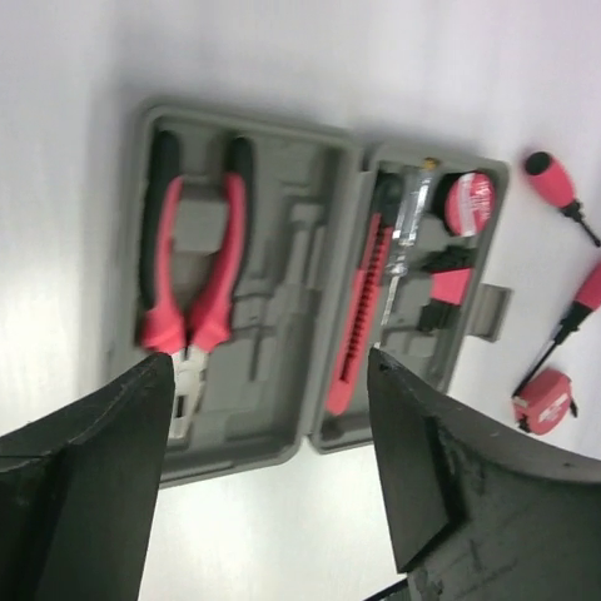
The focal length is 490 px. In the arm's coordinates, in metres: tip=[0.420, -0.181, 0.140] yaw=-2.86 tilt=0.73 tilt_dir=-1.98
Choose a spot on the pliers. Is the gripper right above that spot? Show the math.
Pliers: at (219, 291)
Spot straight below the gripper: (167, 284)
Offset right in the image ≈ 0.026 m
Offset up in the image ≈ -0.008 m
Image right, in the arm's axes = (cos(yaw), sin(yaw)) = (cos(-2.86), sin(-2.86)) = (-0.961, -0.278)
Image up, in the arm's axes = (-sin(yaw), cos(yaw)) = (0.278, -0.961)
Move = offset right * image right + offset up * image up = 0.026 * (-0.961, -0.278) + (-0.008) * (0.278, -0.961) = (-0.027, 0.000) m
Goal = tip + move = (0.420, -0.181) + (-0.027, 0.000) = (0.393, -0.181) m
Distance to move = sqrt((-0.027)^2 + 0.000^2) = 0.027 m
Lined up (within 0.02 m)? 0.027 >= 0.02, so no
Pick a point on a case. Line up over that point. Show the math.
Case: at (291, 268)
Spot straight below the gripper: (167, 284)
Offset right in the image ≈ 0.072 m
Offset up in the image ≈ -0.003 m
Image right, in the arm's axes = (cos(yaw), sin(yaw)) = (cos(-2.86), sin(-2.86)) = (-0.961, -0.278)
Image up, in the arm's axes = (-sin(yaw), cos(yaw)) = (0.278, -0.961)
Move = offset right * image right + offset up * image up = 0.072 * (-0.961, -0.278) + (-0.003) * (0.278, -0.961) = (-0.070, -0.017) m
Goal = tip + move = (0.420, -0.181) + (-0.070, -0.017) = (0.350, -0.198) m
Distance to move = sqrt((-0.070)^2 + (-0.017)^2) = 0.072 m
Lined up to begin with (within 0.02 m)? 0.072 >= 0.02, so no
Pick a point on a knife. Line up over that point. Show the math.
Knife: at (356, 314)
Spot straight below the gripper: (167, 284)
Offset right in the image ≈ 0.121 m
Offset up in the image ≈ -0.040 m
Image right, in the arm's axes = (cos(yaw), sin(yaw)) = (cos(-2.86), sin(-2.86)) = (-0.961, -0.278)
Image up, in the arm's axes = (-sin(yaw), cos(yaw)) = (0.278, -0.961)
Move = offset right * image right + offset up * image up = 0.121 * (-0.961, -0.278) + (-0.040) * (0.278, -0.961) = (-0.127, 0.005) m
Goal = tip + move = (0.420, -0.181) + (-0.127, 0.005) = (0.293, -0.176) m
Distance to move = sqrt((-0.127)^2 + 0.005^2) = 0.127 m
Lined up to begin with (within 0.02 m)? 0.127 >= 0.02, so no
